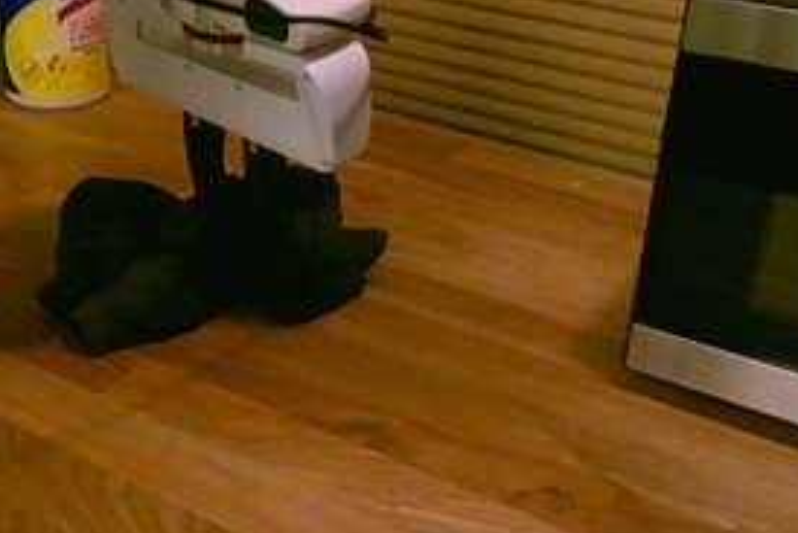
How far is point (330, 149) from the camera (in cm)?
67.0
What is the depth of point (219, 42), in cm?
68.3
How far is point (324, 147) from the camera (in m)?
0.67
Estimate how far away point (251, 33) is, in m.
0.65
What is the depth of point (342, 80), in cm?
65.4
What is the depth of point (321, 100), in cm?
65.2
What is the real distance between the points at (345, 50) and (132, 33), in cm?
16.7
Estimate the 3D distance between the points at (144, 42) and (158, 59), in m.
0.02
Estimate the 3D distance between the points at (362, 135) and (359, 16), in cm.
6.9
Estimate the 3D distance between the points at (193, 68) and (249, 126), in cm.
5.4
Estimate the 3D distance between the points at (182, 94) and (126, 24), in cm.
6.1
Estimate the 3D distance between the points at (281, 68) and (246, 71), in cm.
3.4
